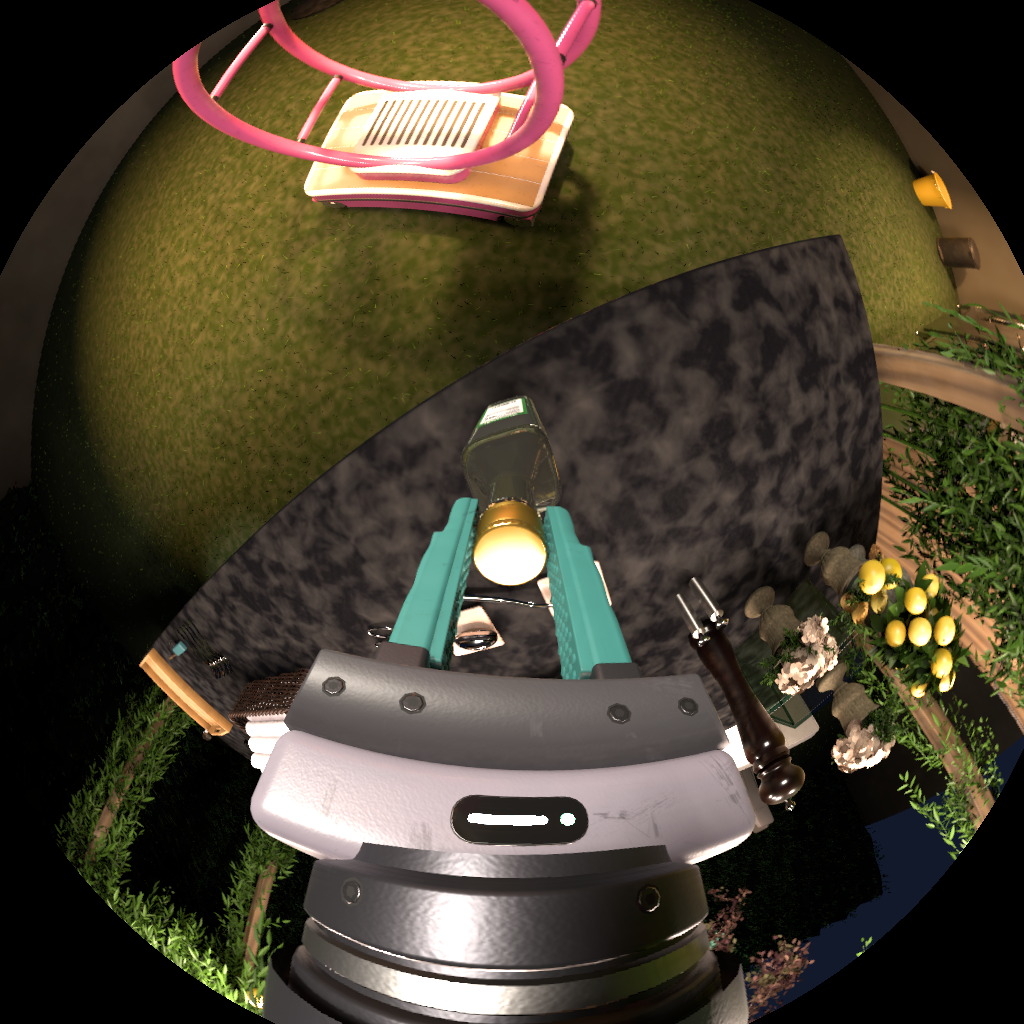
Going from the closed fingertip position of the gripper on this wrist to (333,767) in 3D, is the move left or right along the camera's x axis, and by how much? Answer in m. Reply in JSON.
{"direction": "left", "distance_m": 0.026}

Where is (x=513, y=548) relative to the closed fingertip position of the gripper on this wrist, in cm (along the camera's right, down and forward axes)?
(0.1, 1.2, -3.0)

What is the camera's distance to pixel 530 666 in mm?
592

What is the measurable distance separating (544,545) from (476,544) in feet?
0.091

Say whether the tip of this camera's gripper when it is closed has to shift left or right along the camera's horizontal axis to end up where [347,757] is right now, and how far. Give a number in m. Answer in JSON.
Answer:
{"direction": "left", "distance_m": 0.025}

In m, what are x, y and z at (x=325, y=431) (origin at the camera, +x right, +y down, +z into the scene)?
(-0.719, -0.310, 1.151)

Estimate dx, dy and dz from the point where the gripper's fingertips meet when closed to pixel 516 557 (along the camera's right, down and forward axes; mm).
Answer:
(2, 16, -28)

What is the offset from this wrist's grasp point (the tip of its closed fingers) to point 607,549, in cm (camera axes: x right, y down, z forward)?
(14.0, 5.2, 31.3)

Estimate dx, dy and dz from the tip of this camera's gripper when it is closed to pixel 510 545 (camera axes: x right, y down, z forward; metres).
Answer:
(0.000, 0.011, -0.031)

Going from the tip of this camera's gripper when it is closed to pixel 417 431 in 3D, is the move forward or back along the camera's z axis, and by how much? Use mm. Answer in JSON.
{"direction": "forward", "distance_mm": 240}

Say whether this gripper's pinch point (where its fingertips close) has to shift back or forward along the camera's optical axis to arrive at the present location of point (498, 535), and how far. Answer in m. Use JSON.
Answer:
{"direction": "back", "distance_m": 0.033}

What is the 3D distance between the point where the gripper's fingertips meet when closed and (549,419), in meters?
0.266

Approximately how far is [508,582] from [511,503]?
0.115ft

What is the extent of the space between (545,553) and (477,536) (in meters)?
0.029

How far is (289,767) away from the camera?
0.108 ft

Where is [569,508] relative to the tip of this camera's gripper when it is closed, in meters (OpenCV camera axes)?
(0.078, -0.008, 0.285)

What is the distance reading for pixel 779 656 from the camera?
41.2 centimetres

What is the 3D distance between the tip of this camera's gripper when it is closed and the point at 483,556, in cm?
3.4

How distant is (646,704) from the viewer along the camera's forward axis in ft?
0.177

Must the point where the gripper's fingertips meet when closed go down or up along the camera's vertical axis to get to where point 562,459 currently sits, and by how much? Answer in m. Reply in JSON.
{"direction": "up", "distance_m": 0.069}
